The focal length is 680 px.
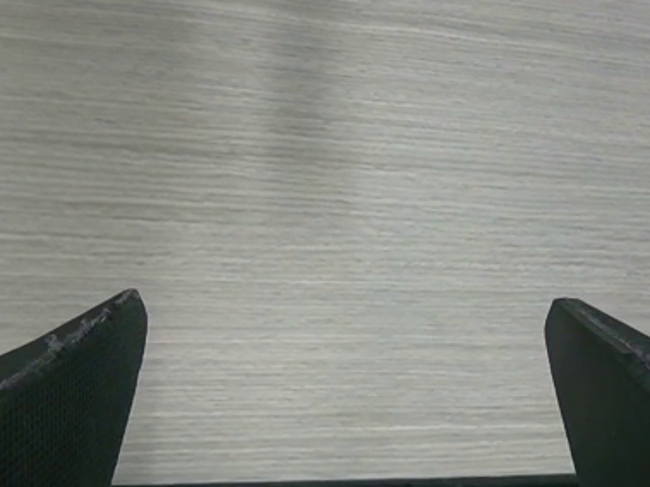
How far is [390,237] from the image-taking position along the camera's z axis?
0.32 meters

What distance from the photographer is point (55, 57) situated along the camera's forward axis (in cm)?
27.8

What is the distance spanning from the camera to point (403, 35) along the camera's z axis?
29.6cm

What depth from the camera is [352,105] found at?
0.985 feet

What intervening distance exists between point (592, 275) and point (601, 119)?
80 mm

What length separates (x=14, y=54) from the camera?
0.902 ft

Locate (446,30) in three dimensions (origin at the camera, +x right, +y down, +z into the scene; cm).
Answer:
(5.5, -9.6, 29.9)

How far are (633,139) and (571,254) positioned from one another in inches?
2.55

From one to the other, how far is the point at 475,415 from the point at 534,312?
6.2 centimetres

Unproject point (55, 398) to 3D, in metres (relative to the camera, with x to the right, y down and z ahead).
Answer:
(-0.041, 0.024, 0.107)

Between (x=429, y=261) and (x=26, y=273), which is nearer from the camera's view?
(x=26, y=273)

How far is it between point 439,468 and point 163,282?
0.566 feet

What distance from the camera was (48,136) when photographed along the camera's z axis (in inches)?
11.20

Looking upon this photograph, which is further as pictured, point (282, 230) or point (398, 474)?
point (398, 474)

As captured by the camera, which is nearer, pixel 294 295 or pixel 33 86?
pixel 33 86

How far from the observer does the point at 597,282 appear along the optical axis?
1.117 feet

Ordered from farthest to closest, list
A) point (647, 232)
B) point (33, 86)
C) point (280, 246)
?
1. point (647, 232)
2. point (280, 246)
3. point (33, 86)

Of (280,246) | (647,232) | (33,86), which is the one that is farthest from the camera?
(647,232)

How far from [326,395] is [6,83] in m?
0.20

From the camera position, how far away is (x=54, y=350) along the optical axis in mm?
111

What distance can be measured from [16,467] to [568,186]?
11.34 inches

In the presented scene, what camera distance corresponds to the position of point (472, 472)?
1.167ft

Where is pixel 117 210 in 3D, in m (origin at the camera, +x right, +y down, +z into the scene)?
(-0.089, -0.015, 0.296)
